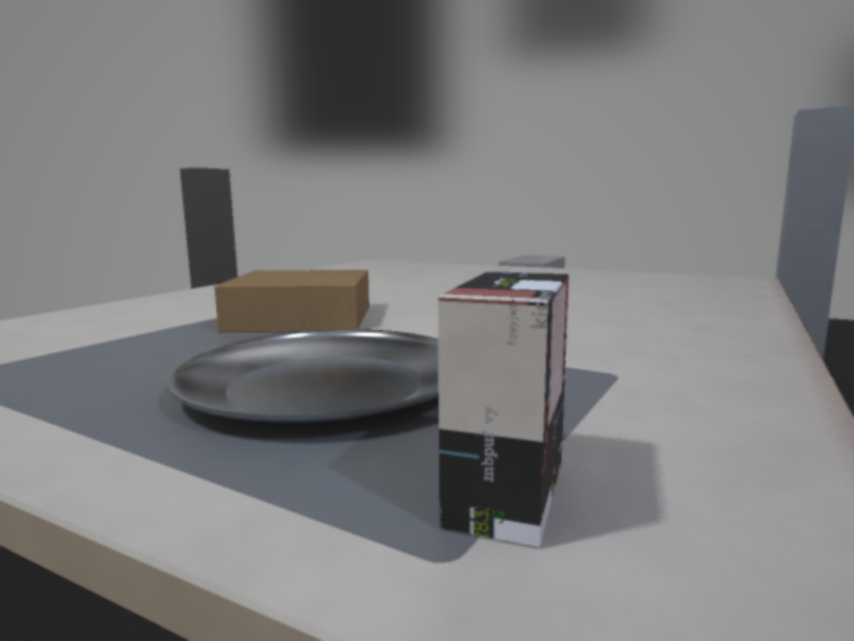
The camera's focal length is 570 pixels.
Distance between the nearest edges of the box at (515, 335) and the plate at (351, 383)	0.050 m
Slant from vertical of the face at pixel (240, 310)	0 degrees
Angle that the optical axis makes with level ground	12 degrees
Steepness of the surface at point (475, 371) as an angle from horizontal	90 degrees
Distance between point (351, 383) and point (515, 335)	0.228 m
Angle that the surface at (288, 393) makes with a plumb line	90 degrees
